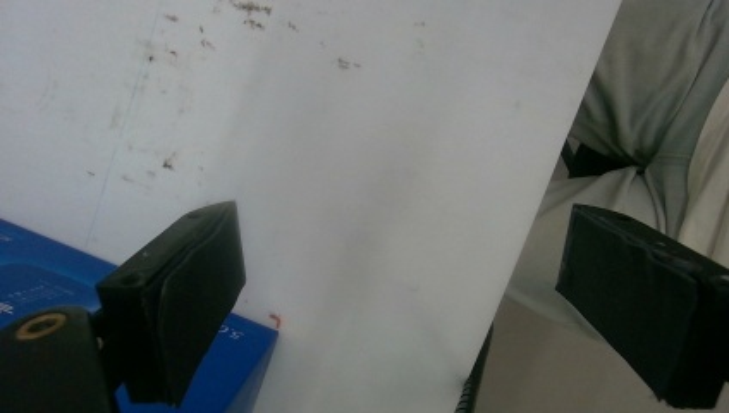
Distance of the point at [282, 160] from the lens? Use centimeters. No need to be exact. Answer: roughly 26 cm
What's the depth to the point at [327, 69]? Use centimeters. No need to be exact. Answer: roughly 26 cm
Taking 20 cm as the threshold, is the point at [657, 117] beyond it from the camera? Answer: yes
Which is further off, the point at [183, 362] or the point at [312, 303]? Answer: the point at [312, 303]
I'd like the distance from the camera to the point at [114, 243]. Use centimeters. No need to be exact. Answer: roughly 27 cm
Give me the depth of the point at [174, 28]. Use centimeters. No need to be exact. Answer: roughly 26 cm
